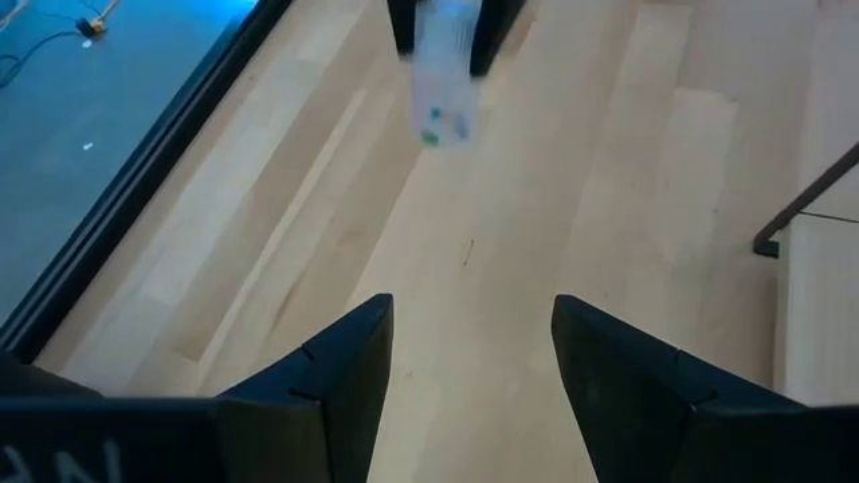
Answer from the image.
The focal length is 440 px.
From the current fingertip position, the bottle at 446,94 is reached by moving 0.5 cm left, 5.3 cm up and 11.5 cm forward.
